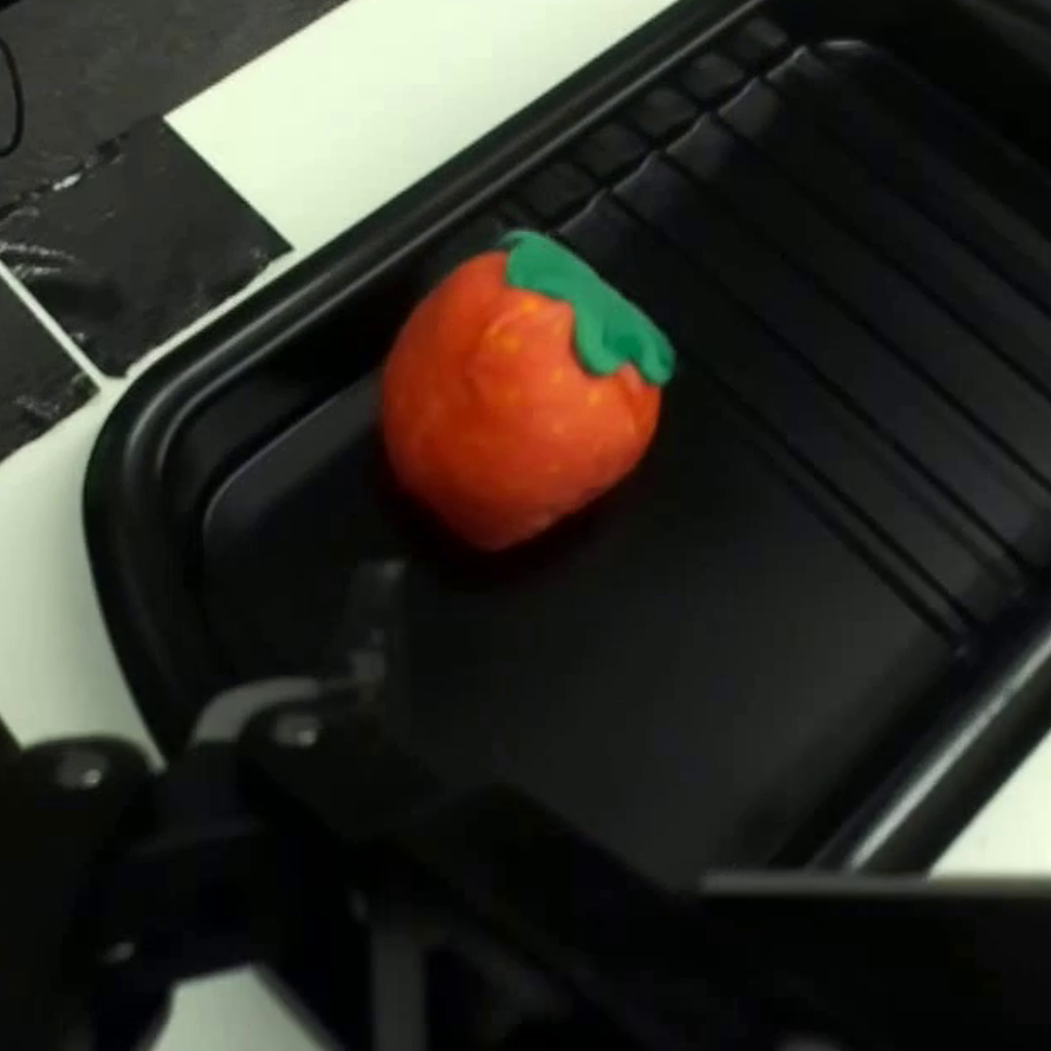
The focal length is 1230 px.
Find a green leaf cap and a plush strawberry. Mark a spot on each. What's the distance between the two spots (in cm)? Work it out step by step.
Green leaf cap: pixel (598, 311), depth: about 21.4 cm
Plush strawberry: pixel (517, 405), depth: about 20.9 cm
Offset in the image plane: about 2.2 cm
Depth offset = 21.4 - 20.9 = 0.5 cm
Total distance = sqrt(offset in the image plane^2 + depth offset^2) = sqrt(2.2^2 + 0.5^2) = 2.3 cm
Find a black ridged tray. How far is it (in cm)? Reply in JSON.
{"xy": [895, 328], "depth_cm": 26.9}
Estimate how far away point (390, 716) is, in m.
0.129
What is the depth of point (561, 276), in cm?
21.6
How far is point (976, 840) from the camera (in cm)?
22.6
